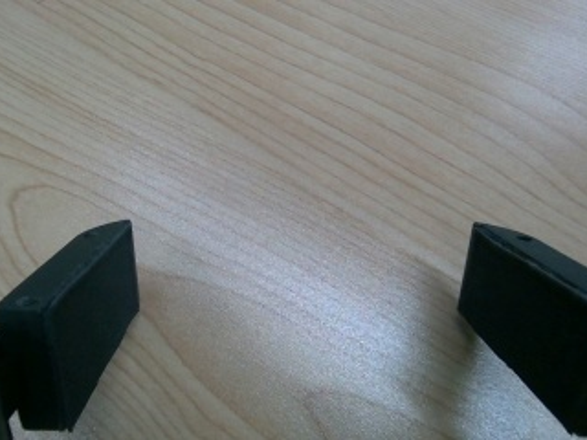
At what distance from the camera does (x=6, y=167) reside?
0.115 meters

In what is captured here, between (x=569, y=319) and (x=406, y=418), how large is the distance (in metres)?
0.046

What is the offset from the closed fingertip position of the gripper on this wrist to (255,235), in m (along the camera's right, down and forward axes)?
(-0.011, -0.002, 0.000)

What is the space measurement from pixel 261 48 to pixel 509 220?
4.02 inches

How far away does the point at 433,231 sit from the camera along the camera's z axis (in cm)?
11.8

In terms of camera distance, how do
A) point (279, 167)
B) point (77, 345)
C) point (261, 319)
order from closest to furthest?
point (77, 345), point (261, 319), point (279, 167)

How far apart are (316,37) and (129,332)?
12.3 centimetres

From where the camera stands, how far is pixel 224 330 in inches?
3.92

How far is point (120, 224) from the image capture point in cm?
8.1

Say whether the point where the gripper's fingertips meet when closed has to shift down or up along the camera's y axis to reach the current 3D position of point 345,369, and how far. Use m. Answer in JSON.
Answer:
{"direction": "down", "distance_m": 0.030}

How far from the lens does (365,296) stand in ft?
0.351

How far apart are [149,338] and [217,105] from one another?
7.8 centimetres

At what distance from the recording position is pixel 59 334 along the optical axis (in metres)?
0.058

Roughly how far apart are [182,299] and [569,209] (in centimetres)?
11.6

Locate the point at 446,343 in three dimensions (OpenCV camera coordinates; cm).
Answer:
(3.8, 3.1, 10.3)

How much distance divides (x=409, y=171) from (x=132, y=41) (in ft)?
0.364

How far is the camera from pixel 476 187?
126 millimetres

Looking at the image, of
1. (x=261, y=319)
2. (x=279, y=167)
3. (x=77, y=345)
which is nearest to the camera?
(x=77, y=345)

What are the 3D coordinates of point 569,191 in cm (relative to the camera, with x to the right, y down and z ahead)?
(8.4, -0.9, 12.8)

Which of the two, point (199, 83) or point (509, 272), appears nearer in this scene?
point (509, 272)

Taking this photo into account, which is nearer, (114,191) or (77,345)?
(77,345)

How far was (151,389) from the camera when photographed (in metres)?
0.092

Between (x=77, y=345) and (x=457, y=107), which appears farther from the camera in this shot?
(x=457, y=107)

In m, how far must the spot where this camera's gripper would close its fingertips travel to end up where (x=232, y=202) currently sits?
0.022

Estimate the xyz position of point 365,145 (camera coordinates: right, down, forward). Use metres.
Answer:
(0.023, -0.024, 0.130)

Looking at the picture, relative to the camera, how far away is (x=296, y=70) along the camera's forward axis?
143 mm

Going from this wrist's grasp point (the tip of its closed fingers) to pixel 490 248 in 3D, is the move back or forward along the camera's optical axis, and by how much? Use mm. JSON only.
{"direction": "back", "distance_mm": 32}
